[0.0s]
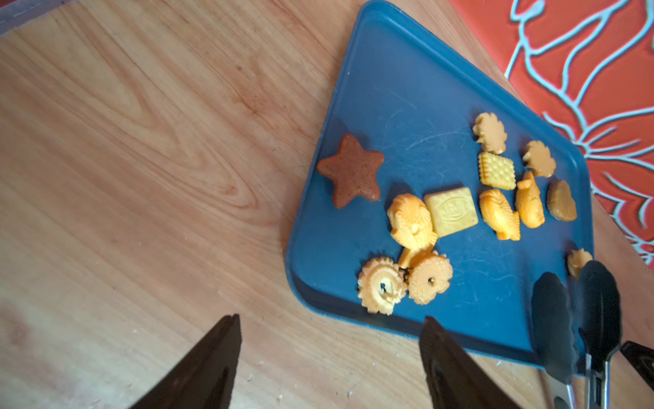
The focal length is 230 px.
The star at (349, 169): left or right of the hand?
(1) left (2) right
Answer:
2
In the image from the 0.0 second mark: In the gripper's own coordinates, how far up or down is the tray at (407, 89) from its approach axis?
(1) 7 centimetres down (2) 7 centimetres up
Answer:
2
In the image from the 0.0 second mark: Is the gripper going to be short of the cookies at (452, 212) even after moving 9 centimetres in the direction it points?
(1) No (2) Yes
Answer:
2
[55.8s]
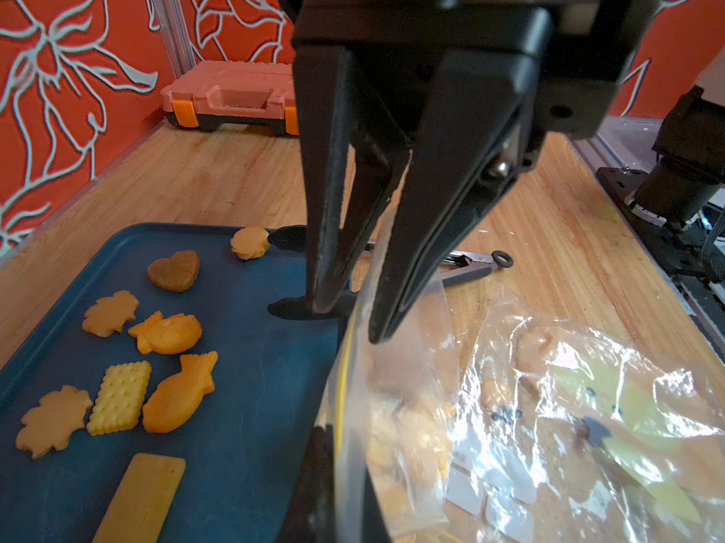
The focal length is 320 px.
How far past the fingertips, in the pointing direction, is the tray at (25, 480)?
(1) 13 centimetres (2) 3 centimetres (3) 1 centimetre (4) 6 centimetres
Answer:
4
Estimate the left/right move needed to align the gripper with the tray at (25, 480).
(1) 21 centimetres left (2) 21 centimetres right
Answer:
1
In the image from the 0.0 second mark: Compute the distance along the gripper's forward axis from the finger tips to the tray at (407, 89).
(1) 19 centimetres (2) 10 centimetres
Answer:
1
